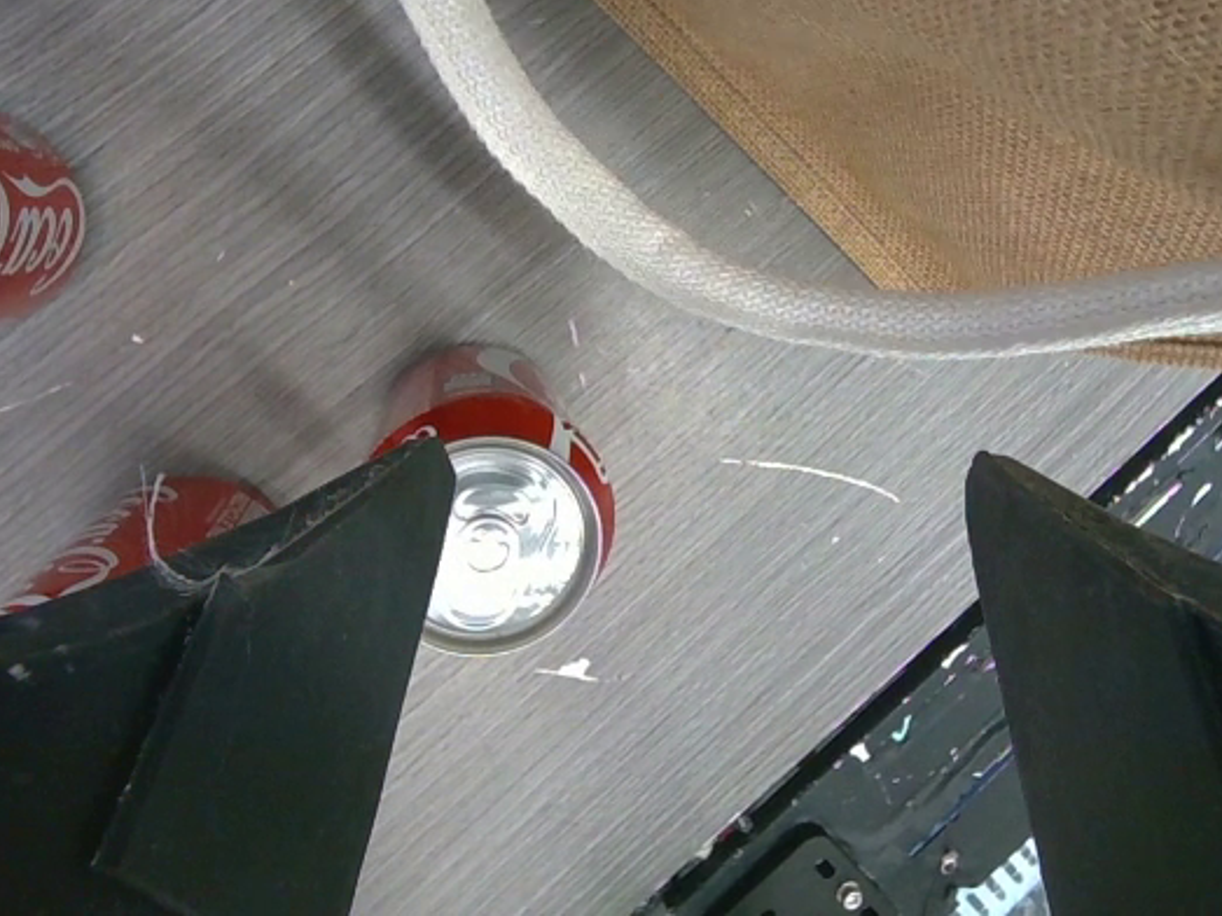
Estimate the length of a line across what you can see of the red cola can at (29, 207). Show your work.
Real size ≈ 5.0 cm
Opposite edges: (29, 132), (29, 311)
Size in the image = 311 - 132 = 179 px
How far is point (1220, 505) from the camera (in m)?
0.424
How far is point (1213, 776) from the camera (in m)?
0.077
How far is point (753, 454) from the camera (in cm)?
35.3
